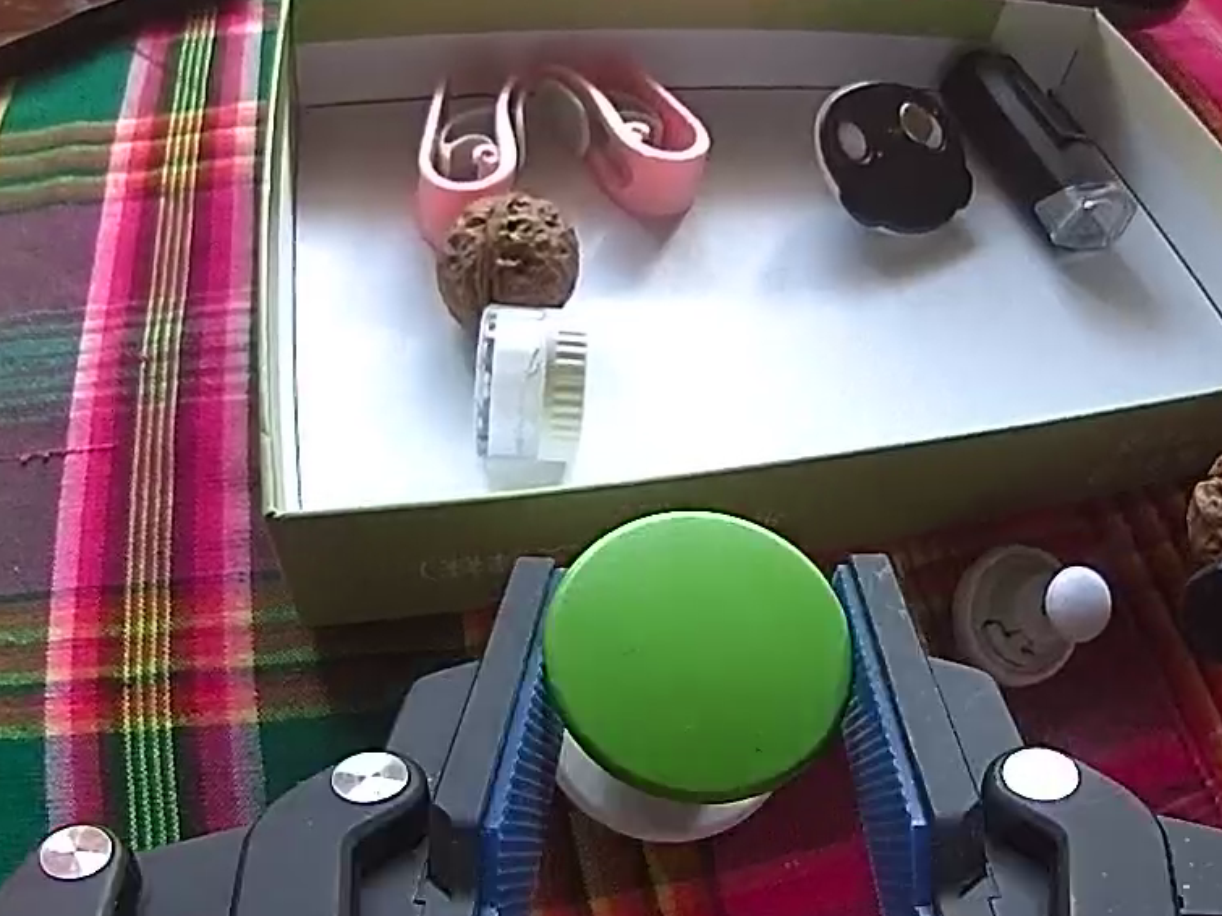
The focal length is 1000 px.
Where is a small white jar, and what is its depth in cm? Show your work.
Position in the image: (530, 390)
Endpoints: (525, 462), (534, 308)
Apparent size = sqrt((534 - 525)**2 + (462 - 308)**2) = 154 px
Real size ~ 2.6 cm
Distance = focal length * real size / apparent size = 1000 * 2.6 / 154 = 16.9 cm
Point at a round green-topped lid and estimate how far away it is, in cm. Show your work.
Position in the image: (695, 653)
Endpoints: (550, 695), (851, 653)
Apparent size = sqrt((851 - 550)**2 + (695 - 653)**2) = 304 px
Real size ~ 3.1 cm
Distance = focal length * real size / apparent size = 1000 * 3.1 / 304 = 10.2 cm
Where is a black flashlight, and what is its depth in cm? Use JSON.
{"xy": [1043, 172], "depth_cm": 25.2}
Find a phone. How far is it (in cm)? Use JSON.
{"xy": [60, 10], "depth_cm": 23.6}
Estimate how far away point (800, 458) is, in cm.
15.0
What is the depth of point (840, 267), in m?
0.235
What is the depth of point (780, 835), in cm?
14.6
